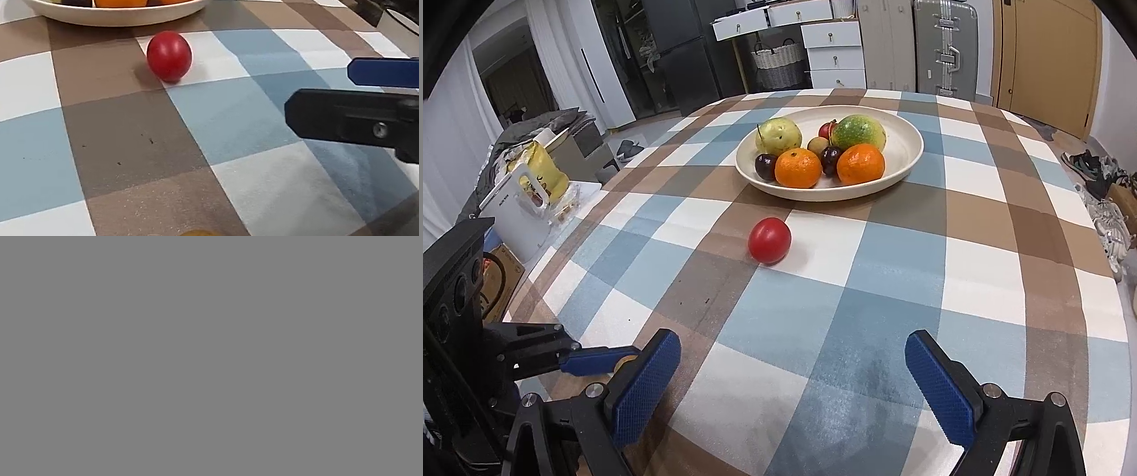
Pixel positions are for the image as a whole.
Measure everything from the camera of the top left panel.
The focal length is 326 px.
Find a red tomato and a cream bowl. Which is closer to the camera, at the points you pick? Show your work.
Red tomato: pixel (168, 56), depth ≈ 23.4 cm
Cream bowl: pixel (129, 19), depth ≈ 26.5 cm
Comparison: 23.4 < 26.5
Closer: red tomato
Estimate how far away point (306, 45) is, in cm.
34.7
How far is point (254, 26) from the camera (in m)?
0.347
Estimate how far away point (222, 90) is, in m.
0.261
